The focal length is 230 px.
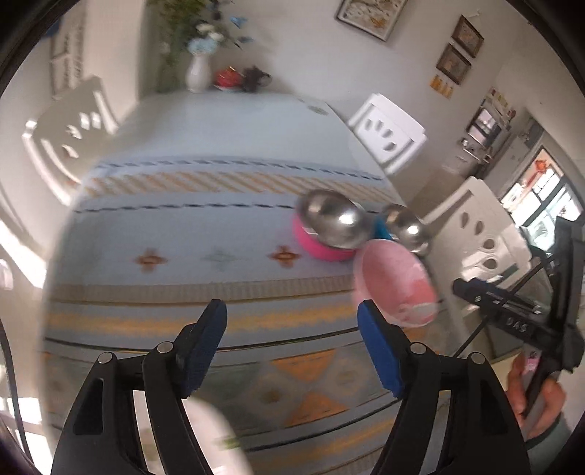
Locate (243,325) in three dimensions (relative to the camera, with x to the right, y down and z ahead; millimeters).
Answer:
(-57, 101, 259)

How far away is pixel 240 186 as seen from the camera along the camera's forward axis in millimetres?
398

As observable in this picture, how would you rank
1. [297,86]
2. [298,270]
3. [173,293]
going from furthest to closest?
[297,86]
[298,270]
[173,293]

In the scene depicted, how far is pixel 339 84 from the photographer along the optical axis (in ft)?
2.713

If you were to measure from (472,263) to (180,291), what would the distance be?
2.549 ft

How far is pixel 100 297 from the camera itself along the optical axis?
0.699 ft

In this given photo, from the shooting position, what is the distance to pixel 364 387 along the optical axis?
9.68 inches

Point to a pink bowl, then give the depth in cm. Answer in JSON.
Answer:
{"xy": [317, 247], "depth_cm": 30.0}

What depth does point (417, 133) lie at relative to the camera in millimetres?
582

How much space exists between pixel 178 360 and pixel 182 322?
20.0cm

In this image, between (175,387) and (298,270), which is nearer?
(175,387)

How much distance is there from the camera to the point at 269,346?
9.95 inches

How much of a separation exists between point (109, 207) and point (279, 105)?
674 millimetres

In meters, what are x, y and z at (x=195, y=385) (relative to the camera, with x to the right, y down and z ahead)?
(-0.036, 0.054, 0.068)

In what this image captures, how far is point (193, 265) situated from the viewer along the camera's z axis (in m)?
0.285

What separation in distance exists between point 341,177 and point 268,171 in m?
0.180

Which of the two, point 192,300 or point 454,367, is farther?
point 192,300

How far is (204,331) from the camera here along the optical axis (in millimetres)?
86
